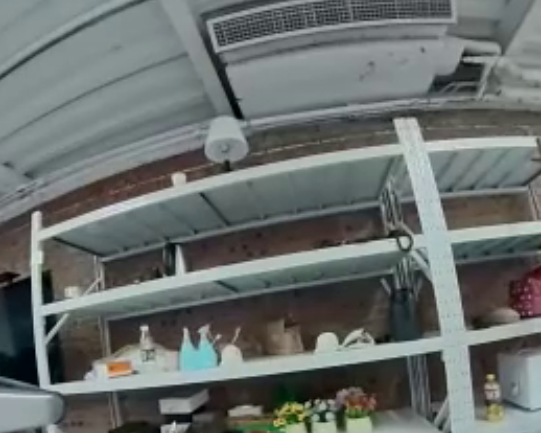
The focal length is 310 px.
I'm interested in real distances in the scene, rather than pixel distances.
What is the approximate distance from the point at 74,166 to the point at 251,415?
225.8 cm

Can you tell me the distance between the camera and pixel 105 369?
51.90 inches

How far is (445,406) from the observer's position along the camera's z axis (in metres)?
1.06

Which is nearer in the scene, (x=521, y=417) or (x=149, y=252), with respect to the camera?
(x=521, y=417)

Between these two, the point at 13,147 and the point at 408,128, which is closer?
the point at 408,128

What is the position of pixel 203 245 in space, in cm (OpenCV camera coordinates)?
(-43.5, 17.8, 207.2)

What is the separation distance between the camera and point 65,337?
207.3 centimetres

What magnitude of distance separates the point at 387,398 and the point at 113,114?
107.08 inches

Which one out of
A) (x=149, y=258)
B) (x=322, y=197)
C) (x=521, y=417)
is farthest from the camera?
(x=149, y=258)

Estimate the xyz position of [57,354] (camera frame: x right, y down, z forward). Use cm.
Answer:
(-125.6, 70.6, 152.6)

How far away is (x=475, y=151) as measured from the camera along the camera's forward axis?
1.42m

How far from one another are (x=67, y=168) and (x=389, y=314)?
99.50 inches

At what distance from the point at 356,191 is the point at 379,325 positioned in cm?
78.6

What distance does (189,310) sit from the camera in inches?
76.68

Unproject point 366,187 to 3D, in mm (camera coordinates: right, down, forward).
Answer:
(521, -175, 1765)

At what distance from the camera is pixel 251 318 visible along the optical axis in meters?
1.87

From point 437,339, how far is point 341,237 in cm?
94.6

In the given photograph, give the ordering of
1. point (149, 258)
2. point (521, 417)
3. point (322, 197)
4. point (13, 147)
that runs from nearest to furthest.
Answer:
point (521, 417) → point (322, 197) → point (149, 258) → point (13, 147)

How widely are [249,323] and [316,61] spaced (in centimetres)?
155.2

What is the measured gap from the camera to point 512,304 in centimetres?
131.3

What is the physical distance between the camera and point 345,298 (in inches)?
71.44

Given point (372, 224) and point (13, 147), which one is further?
point (13, 147)

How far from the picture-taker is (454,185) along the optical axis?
5.942ft
